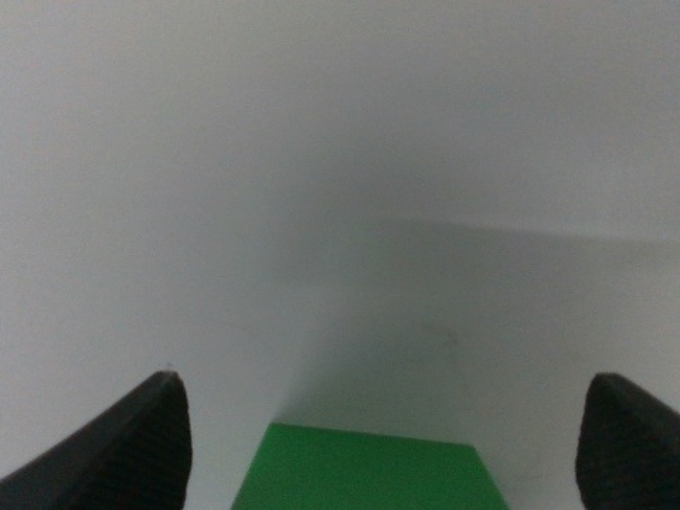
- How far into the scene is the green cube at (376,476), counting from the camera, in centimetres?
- 14.4 cm
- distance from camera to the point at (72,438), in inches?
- 3.6 in
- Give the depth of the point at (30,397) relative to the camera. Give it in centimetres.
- 14.8 cm
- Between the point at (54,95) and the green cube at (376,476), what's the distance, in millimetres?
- 111 mm
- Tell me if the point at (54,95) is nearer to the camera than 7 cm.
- No
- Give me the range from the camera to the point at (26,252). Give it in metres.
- 0.146 m
